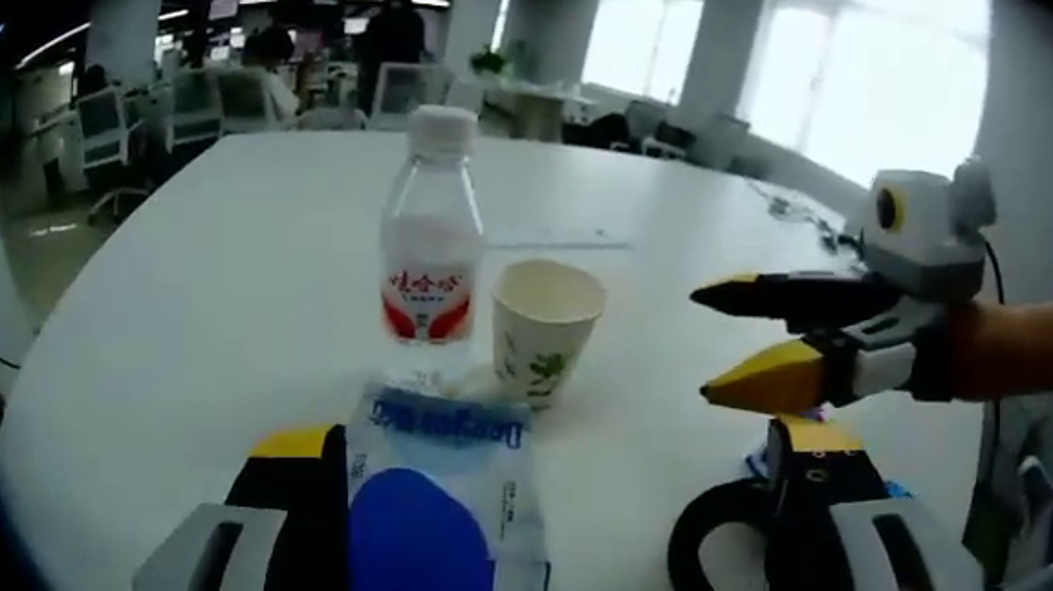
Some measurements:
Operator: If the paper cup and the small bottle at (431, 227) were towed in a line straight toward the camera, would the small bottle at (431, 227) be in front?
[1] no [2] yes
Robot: [2] yes
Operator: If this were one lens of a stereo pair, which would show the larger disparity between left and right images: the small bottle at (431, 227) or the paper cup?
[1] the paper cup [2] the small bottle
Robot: [2] the small bottle
